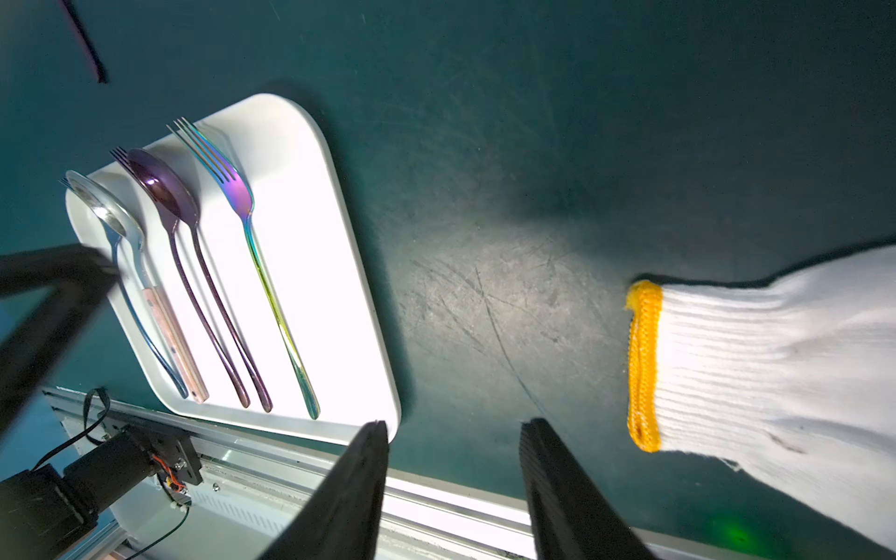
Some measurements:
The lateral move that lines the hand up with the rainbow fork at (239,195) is 14.2 centimetres to the left.
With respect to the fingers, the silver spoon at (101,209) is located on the left.
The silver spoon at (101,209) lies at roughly 25.3 centimetres from the camera.
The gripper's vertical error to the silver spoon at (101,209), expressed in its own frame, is 1.8 centimetres up.
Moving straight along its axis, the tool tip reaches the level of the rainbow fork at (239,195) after 14.4 centimetres.
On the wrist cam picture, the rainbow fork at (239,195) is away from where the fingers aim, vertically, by 3.8 centimetres up.
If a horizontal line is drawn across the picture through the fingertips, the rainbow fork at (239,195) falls above it.
